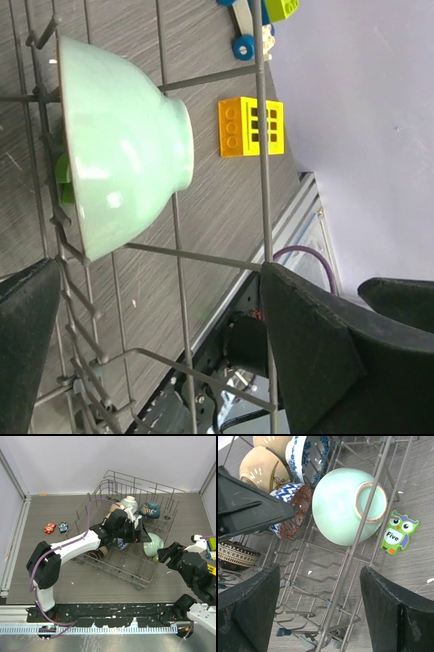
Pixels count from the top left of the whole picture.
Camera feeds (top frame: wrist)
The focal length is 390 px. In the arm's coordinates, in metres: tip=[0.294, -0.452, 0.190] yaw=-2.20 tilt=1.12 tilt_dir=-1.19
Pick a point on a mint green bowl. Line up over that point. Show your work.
Mint green bowl: at (121, 158)
Going straight down, the gripper lands at: (91, 258)
Error right in the picture ≈ 0.004 m
Error up in the picture ≈ 0.044 m
Picture right, in the arm's axes = (cos(yaw), sin(yaw)) = (cos(-2.20), sin(-2.20)) = (-0.589, -0.808)
Picture up, in the arm's axes = (-sin(yaw), cos(yaw)) = (0.808, -0.589)
Move = error right · picture right + error up · picture up = 0.004 · (-0.589, -0.808) + 0.044 · (0.808, -0.589) = (0.033, -0.029) m
New position = tip + move = (0.294, -0.452) + (0.033, -0.029) = (0.327, -0.481) m
Distance to move = √(0.033² + (-0.029)²) = 0.044 m
Already lined up (within 0.02 m)? 0.044 ≥ 0.02, so no
